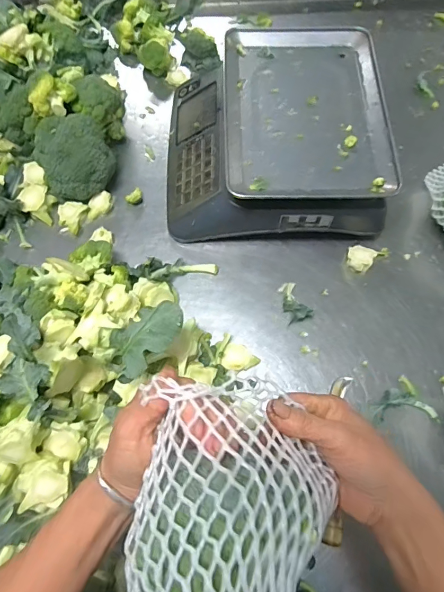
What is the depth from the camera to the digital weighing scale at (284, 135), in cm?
63.9
